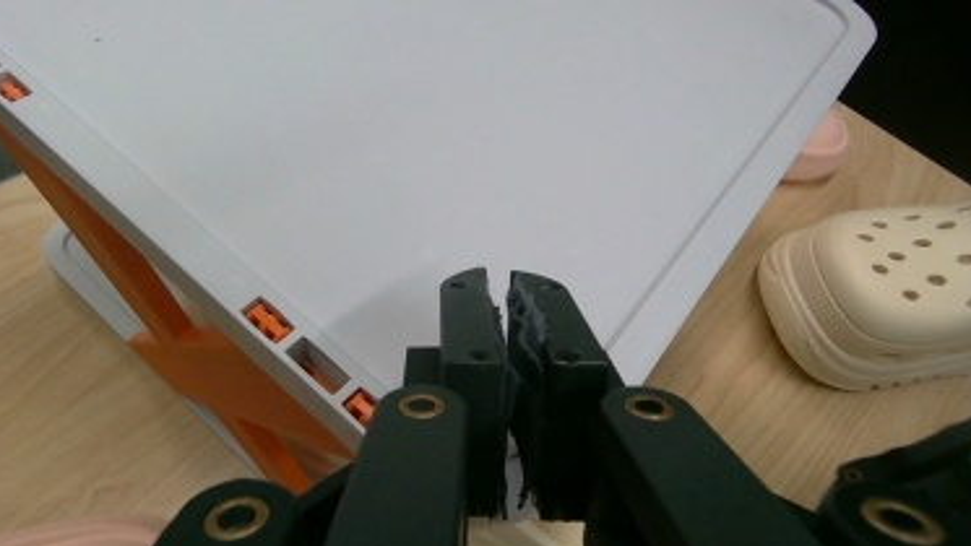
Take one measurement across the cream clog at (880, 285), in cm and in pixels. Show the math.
Real size ≈ 10.3 cm
Edge pixels: (872, 209), (891, 384)
Size in pixels = √((891 − 872)² + (384 − 209)²) = 176 px
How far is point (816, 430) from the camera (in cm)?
31.5
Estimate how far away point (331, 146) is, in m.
0.120
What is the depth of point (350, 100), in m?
0.131
